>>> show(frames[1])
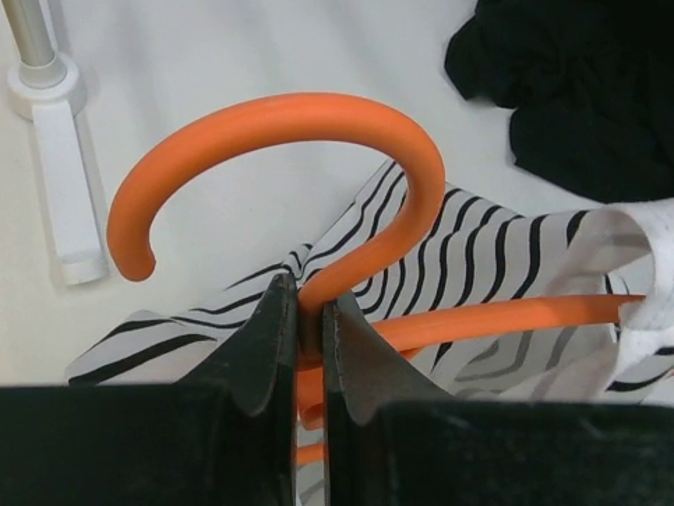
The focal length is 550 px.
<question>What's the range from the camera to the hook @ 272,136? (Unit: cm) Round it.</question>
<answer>8cm</answer>
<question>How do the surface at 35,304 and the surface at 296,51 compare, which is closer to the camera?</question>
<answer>The surface at 35,304</answer>
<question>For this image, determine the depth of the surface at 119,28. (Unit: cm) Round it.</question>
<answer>49cm</answer>
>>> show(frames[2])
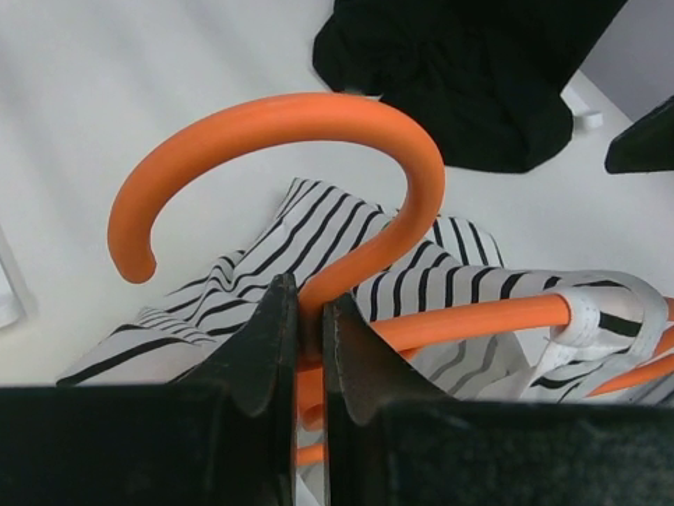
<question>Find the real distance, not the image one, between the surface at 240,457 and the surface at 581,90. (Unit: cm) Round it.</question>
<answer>73cm</answer>
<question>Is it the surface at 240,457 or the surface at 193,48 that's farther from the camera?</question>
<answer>The surface at 193,48</answer>
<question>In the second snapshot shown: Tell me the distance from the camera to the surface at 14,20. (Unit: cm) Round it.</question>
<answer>52cm</answer>
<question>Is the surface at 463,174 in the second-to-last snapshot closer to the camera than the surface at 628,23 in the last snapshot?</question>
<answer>Yes</answer>
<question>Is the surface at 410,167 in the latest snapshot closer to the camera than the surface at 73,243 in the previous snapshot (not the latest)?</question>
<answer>Yes</answer>
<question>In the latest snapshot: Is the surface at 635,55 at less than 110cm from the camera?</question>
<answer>Yes</answer>
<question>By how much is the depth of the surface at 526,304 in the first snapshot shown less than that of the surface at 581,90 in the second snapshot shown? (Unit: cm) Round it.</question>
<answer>51cm</answer>
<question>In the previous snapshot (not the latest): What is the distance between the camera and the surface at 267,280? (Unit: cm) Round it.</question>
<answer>39cm</answer>
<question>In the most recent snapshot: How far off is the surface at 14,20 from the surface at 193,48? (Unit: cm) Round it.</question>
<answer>18cm</answer>
